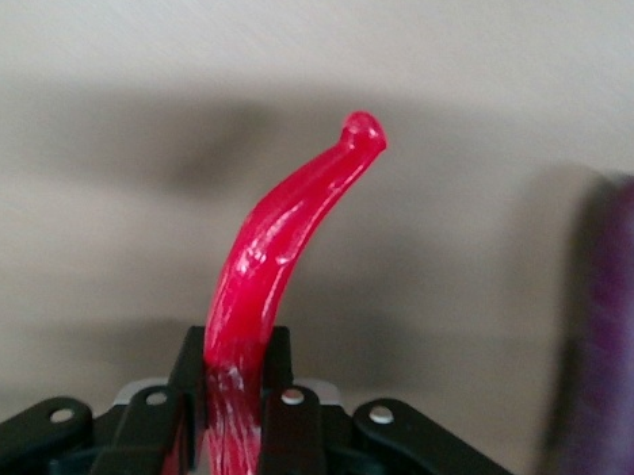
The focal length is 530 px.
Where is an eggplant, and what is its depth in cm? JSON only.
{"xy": [630, 329], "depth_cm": 15.6}
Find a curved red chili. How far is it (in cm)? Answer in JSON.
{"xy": [287, 229], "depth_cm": 13.0}
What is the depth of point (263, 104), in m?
0.160
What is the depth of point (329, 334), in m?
0.179
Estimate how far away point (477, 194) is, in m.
0.172
